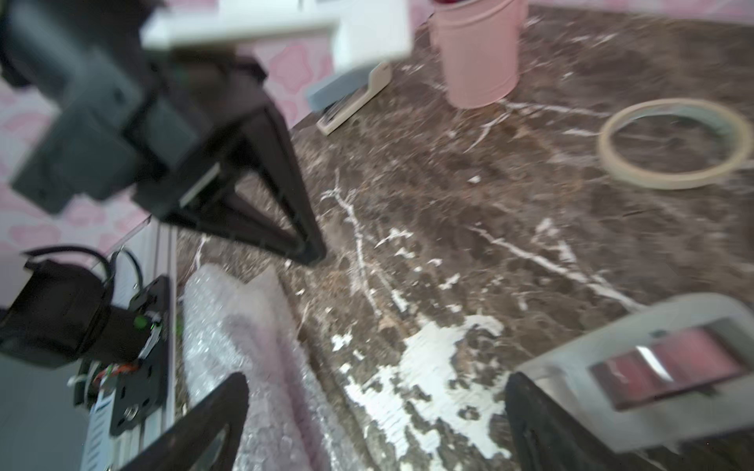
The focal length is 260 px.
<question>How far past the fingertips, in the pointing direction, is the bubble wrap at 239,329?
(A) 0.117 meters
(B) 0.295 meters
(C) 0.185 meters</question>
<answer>A</answer>
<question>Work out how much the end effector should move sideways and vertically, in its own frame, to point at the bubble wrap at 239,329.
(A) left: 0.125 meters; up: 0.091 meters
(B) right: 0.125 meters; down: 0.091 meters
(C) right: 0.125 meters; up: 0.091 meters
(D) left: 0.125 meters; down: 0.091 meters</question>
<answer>D</answer>
